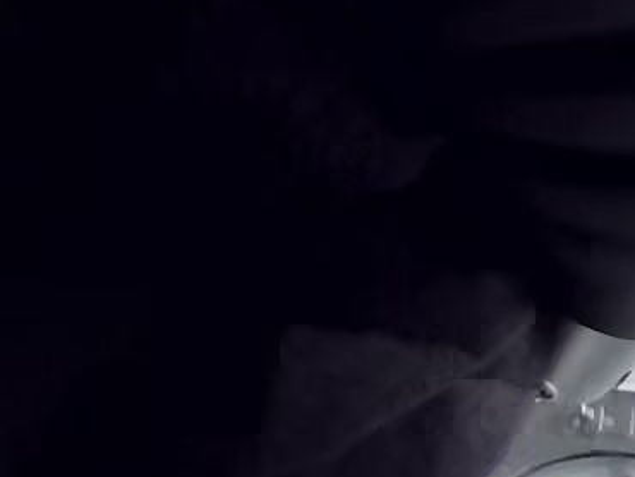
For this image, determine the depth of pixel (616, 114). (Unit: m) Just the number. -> 0.057
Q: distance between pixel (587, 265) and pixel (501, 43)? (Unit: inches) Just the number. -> 1.3
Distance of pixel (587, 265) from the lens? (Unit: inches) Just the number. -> 2.8
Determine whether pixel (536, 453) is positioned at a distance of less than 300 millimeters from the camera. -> No
